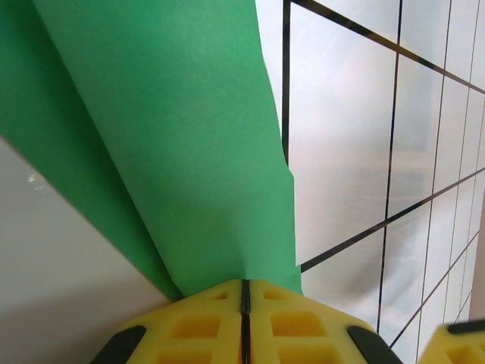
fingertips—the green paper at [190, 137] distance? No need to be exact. Roughly 0.05 metres.
